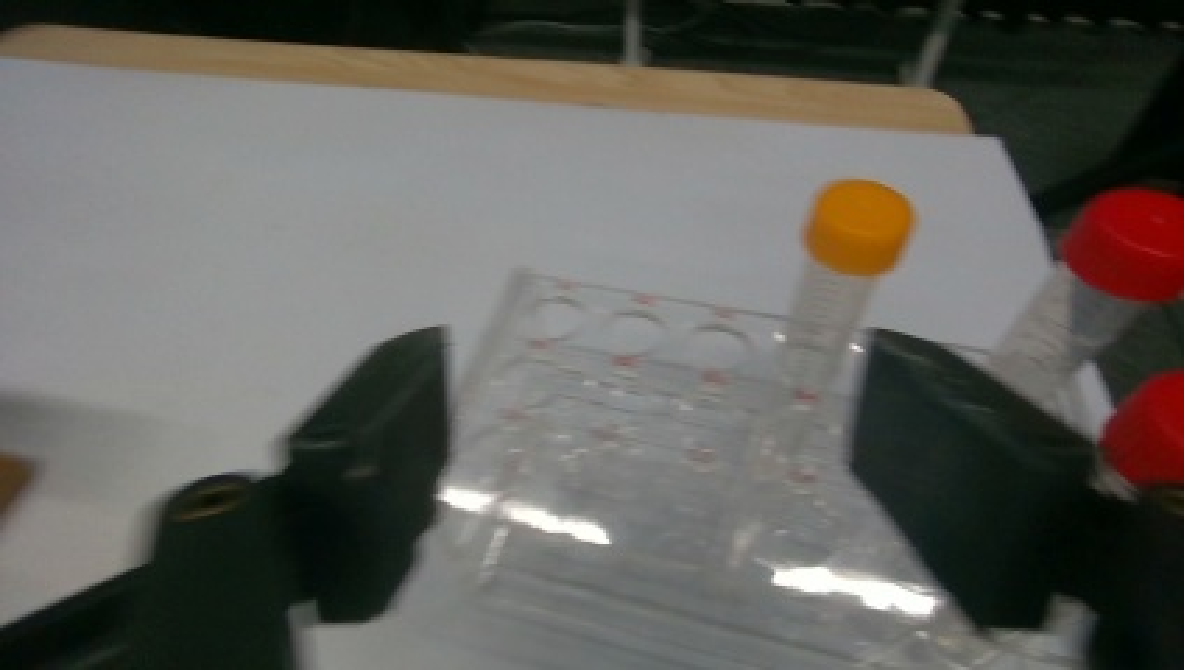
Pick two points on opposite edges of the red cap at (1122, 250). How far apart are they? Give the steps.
Actual size: about 2.1 cm
Edges: (1122, 191), (1122, 297)
Size in the image = 297 - 191 = 106 px
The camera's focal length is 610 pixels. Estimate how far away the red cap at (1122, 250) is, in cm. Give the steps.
Depth = focal length * actual size / size in the image = 610 * 2.1 / 106 = 12.1 cm
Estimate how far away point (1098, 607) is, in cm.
6.2
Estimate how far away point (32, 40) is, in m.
0.525
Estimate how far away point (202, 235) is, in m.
0.319
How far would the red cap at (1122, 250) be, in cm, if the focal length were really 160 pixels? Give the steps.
Depth = focal length * actual size / size in the image = 160 * 2.1 / 106 = 3.2 cm
